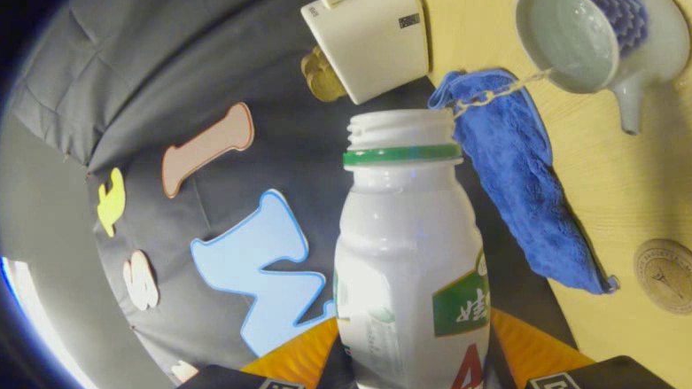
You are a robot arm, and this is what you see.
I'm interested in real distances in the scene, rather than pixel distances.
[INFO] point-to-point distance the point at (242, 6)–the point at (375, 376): 26.0 inches
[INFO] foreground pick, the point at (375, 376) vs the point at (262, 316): the point at (375, 376)
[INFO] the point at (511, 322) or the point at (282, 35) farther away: the point at (282, 35)
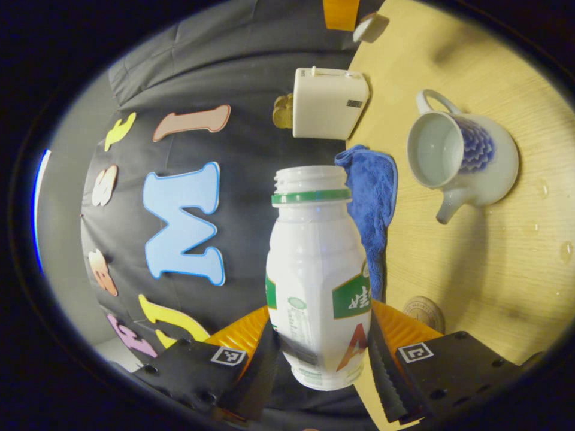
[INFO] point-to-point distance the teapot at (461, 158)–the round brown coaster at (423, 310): 7.7 inches
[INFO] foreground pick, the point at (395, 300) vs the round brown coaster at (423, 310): the round brown coaster at (423, 310)
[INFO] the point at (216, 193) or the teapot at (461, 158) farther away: the point at (216, 193)
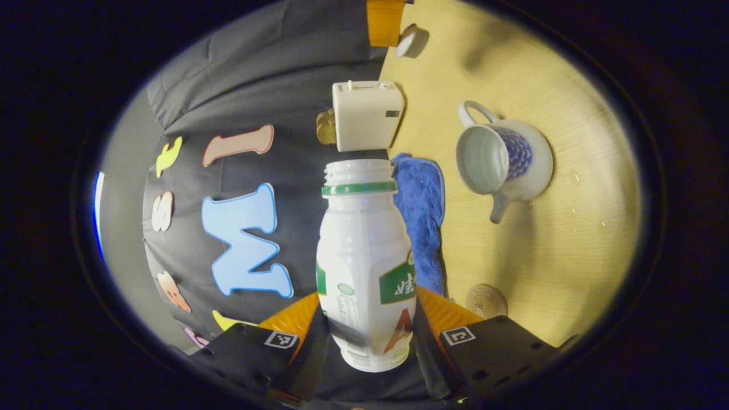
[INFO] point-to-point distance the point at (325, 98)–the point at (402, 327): 26.1 inches
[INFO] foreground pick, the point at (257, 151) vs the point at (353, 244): the point at (353, 244)
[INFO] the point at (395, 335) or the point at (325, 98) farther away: the point at (325, 98)
